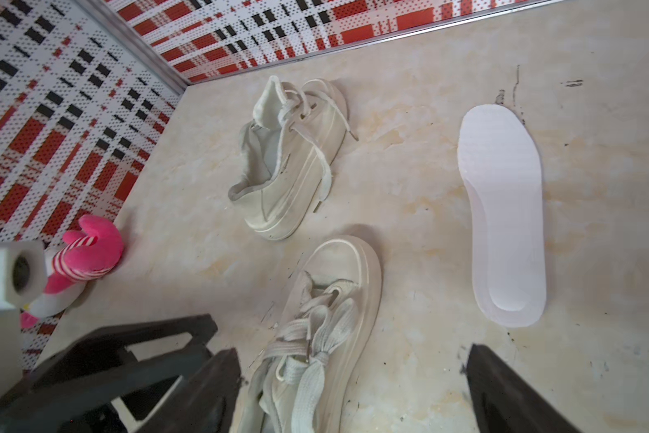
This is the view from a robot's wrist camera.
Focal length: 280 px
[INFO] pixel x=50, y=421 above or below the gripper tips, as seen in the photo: below
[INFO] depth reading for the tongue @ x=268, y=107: 34.8 centimeters
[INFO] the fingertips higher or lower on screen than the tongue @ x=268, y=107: lower
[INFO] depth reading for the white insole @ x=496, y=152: 32.0 centimeters
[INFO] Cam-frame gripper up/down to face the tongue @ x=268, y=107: up
